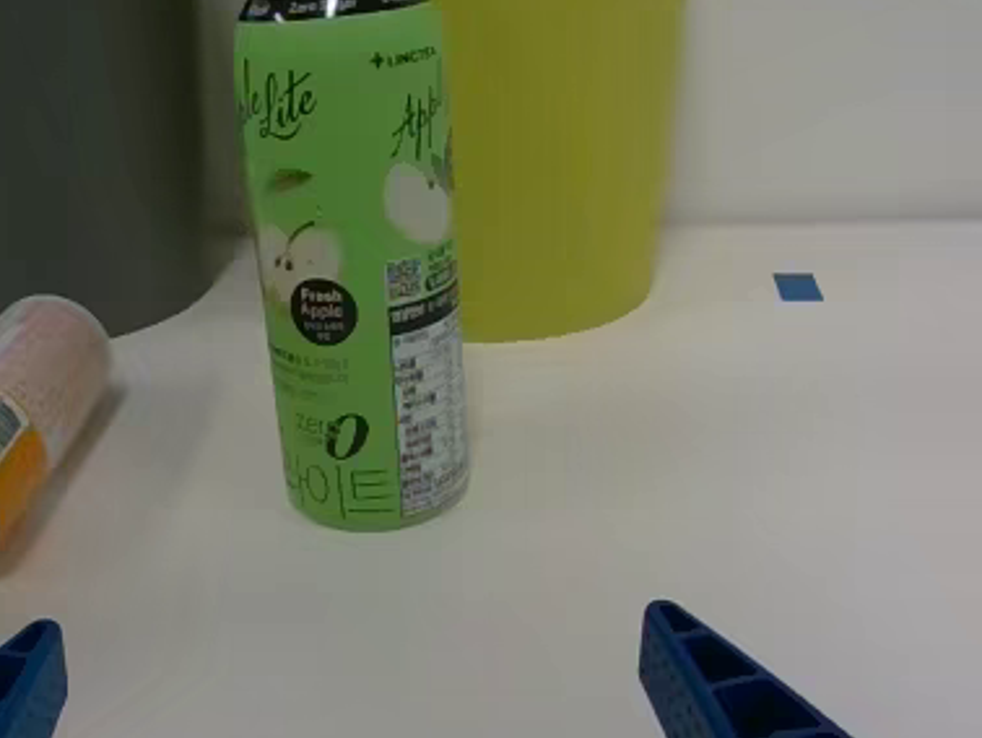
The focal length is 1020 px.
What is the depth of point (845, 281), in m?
0.50
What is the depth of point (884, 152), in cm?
56.8
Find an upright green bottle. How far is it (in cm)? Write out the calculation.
Location: (357, 211)
Endpoints: (248, 193), (449, 172)
Size in the image = √((449 − 248)² + (193 − 172)²) = 202 px
Actual size ≈ 6.0 cm
Depth = focal length × actual size ÷ size in the image = 1020 × 6.0 ÷ 202 = 30.3 cm
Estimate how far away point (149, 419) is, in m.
0.43
